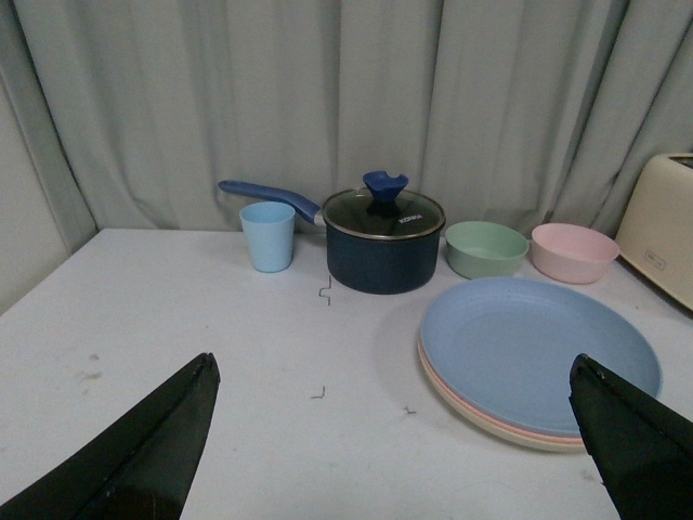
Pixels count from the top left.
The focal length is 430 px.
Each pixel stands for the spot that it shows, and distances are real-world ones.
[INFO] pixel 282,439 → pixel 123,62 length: 51.9 cm.
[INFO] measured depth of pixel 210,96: 59.2 cm.
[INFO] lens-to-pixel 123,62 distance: 56.7 cm.
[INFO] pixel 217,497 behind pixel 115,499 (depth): 27.2 cm.
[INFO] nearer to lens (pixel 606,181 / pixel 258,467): Pixel 258,467.
